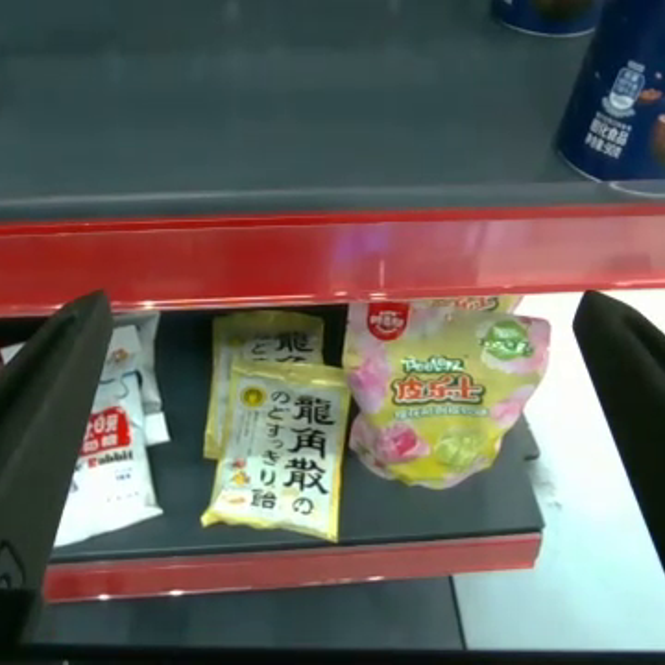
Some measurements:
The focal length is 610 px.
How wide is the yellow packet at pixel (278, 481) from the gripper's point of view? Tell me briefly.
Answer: The yellow packet at pixel (278, 481) is roughly 12.0 cm across.
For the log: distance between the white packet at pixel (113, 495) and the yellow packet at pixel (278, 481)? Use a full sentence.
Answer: Measured point to point, the white packet at pixel (113, 495) and the yellow packet at pixel (278, 481) are 16.1 cm apart.
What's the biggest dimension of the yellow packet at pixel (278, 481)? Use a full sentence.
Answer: The true length of the yellow packet at pixel (278, 481), not its pixel size, is 18.0 cm.
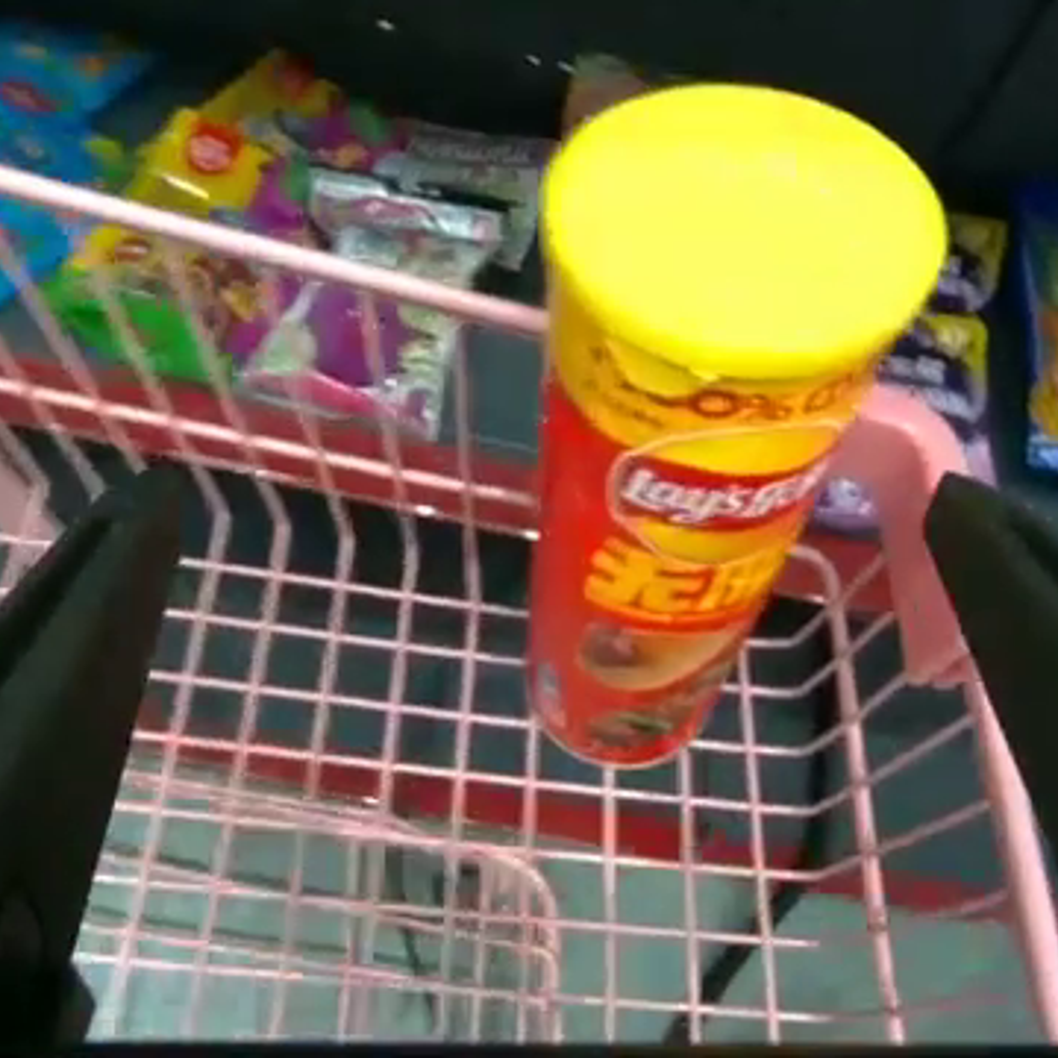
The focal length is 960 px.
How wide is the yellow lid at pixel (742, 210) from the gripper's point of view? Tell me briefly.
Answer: The yellow lid at pixel (742, 210) is roughly 6.7 cm across.
